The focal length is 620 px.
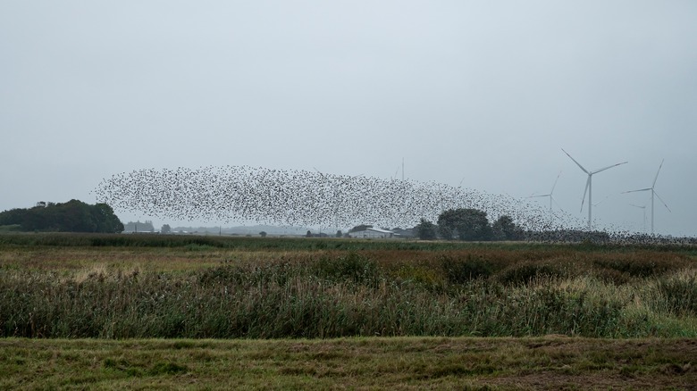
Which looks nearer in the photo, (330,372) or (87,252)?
(330,372)

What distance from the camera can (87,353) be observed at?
10.7 meters

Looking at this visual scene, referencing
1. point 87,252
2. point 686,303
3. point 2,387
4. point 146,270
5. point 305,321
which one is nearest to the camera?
point 2,387

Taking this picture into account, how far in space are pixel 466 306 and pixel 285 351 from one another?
22.2 ft

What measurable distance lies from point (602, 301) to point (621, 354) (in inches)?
287

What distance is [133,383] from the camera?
9273 millimetres

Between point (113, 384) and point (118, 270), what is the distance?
17551 millimetres

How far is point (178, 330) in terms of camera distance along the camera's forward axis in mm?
14367

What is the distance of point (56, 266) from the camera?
32.8m

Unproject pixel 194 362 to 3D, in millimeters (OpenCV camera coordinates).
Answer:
(-2542, 2763, 10305)

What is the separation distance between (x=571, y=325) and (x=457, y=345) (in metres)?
5.56

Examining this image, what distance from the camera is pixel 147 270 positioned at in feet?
97.5

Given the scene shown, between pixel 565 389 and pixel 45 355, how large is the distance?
8.40 meters

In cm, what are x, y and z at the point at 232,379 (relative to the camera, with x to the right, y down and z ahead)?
(-175, 279, 945)

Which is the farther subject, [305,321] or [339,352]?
[305,321]

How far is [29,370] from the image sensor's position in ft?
32.3

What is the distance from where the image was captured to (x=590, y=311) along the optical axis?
1608 cm

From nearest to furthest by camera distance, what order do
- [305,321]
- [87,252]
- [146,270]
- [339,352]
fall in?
[339,352] < [305,321] < [146,270] < [87,252]

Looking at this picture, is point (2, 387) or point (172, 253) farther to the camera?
point (172, 253)

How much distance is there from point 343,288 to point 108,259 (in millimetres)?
28434

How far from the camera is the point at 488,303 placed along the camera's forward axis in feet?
55.0

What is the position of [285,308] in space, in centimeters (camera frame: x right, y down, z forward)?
(-154, 275, 1523)

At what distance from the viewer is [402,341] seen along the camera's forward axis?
39.2 ft
